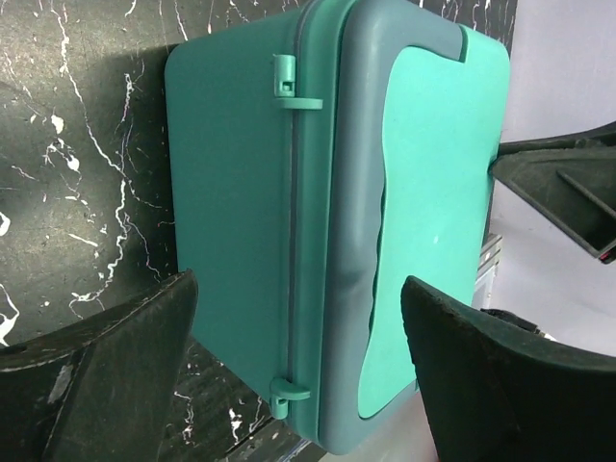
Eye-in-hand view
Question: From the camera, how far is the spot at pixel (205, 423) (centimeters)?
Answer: 32.3 centimeters from the camera.

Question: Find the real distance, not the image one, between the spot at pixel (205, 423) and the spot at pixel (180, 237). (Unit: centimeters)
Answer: Roughly 17.9 centimeters.

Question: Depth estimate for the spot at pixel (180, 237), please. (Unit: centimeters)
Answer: I'd say 24.6 centimeters.

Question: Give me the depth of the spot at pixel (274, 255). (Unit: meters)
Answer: Looks like 0.171 meters.

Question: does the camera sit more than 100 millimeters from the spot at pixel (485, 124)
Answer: Yes

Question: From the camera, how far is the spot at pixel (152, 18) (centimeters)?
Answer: 21.9 centimeters.

